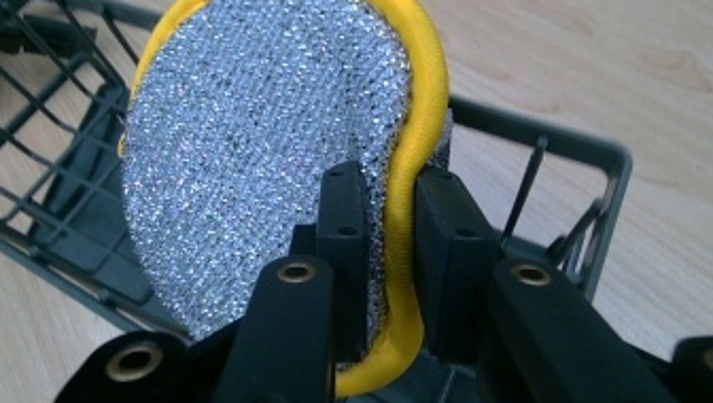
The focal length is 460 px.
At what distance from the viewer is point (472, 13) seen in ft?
0.928

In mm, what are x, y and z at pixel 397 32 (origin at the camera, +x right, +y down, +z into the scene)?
(8, -33, 90)

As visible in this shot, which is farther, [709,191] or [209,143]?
[709,191]

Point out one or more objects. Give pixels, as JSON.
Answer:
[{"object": "dark grey wire rack", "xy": [7, 164]}]

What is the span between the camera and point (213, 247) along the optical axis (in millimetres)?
116

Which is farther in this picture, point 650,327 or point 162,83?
point 650,327

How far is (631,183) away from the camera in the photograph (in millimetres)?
216

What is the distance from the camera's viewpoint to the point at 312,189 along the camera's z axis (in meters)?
0.099

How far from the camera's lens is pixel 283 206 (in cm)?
10.2

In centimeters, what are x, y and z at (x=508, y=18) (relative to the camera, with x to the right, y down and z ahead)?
(9.2, -11.2, 27.7)

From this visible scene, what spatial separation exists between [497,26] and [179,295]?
0.787ft

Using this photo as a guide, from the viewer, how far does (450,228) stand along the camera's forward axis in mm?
75

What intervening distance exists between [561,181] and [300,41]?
0.169 m

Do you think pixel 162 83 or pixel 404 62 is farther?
pixel 162 83

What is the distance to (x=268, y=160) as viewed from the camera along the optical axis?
0.101 meters

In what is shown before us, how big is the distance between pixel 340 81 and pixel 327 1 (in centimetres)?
1.6

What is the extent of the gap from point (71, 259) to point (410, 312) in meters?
0.189

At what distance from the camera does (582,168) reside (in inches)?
8.77
